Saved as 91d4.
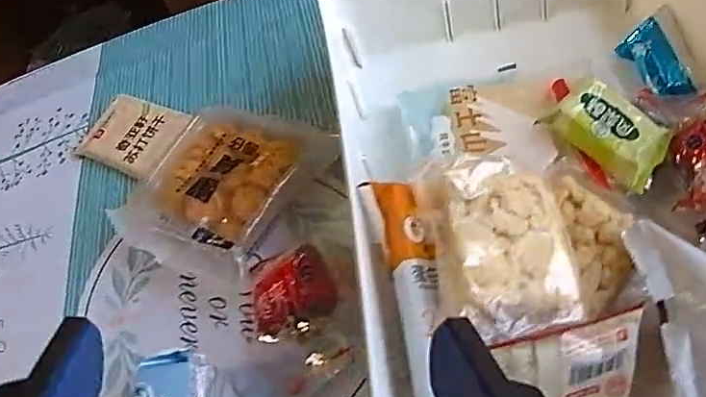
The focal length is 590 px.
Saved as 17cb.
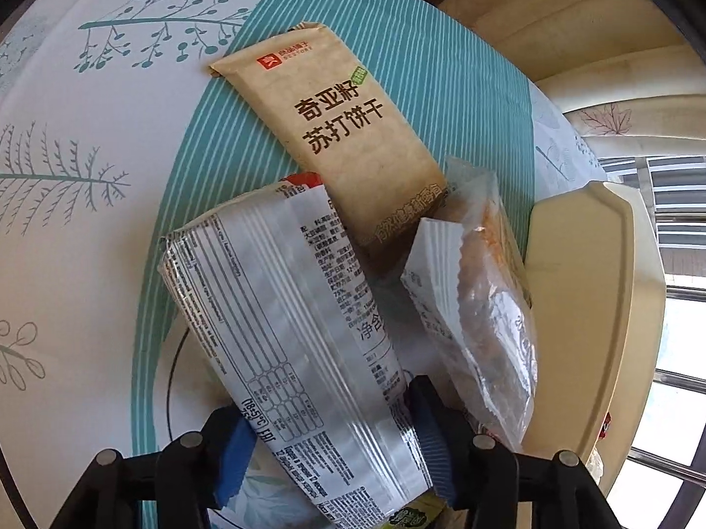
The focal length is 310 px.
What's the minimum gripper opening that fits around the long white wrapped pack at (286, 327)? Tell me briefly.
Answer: About 5.7 cm, judging by the image.
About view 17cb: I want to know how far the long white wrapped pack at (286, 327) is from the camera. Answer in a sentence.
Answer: Its depth is about 9.3 cm.
